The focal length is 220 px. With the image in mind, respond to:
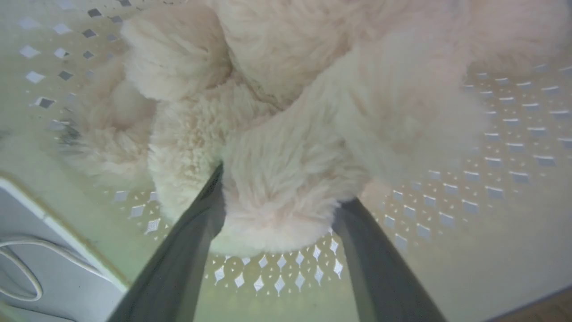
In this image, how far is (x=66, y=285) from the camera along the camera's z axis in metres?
0.369

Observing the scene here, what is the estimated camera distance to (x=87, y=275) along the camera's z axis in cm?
34.4

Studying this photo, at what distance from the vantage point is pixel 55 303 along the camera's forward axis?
398 mm

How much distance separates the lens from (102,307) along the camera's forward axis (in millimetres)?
378

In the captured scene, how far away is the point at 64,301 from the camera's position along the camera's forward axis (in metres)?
0.392

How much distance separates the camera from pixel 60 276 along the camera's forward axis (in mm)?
360
